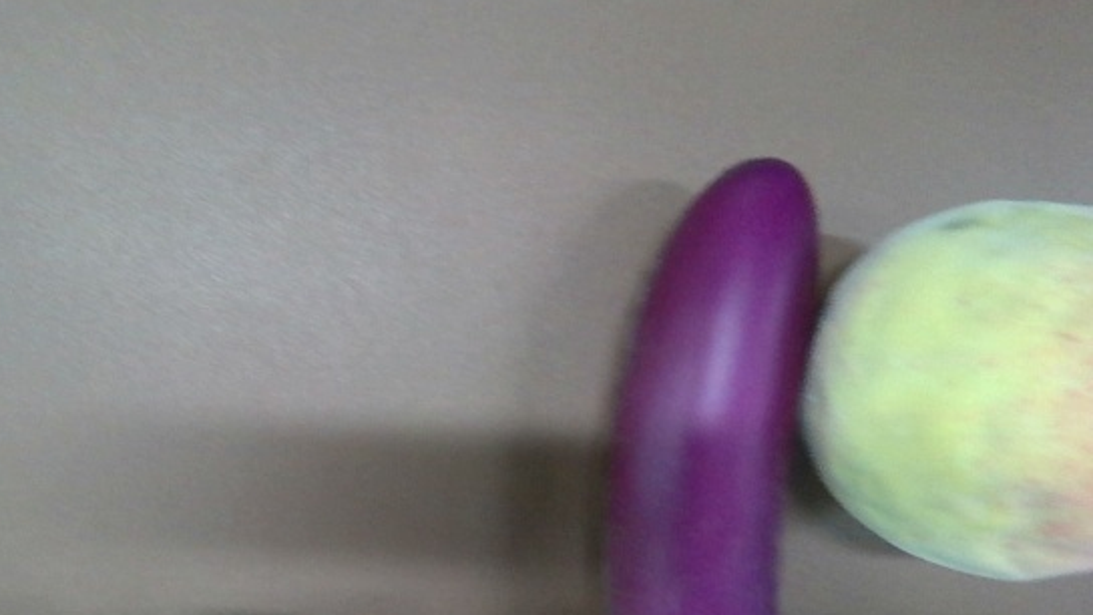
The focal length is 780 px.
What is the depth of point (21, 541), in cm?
18.3
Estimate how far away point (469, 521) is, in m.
0.194
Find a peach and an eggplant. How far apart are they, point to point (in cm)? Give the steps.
Peach: pixel (963, 386), depth ≈ 13.9 cm
Eggplant: pixel (712, 465), depth ≈ 16.2 cm
Gap in the image plane ≈ 4.1 cm
Depth gap = 16.2 - 13.9 = 2.3 cm
Total distance = √(gap in the image plane² + depth gap²) = √(4.1² + 2.3²) = 4.7 cm
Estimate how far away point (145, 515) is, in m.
0.186
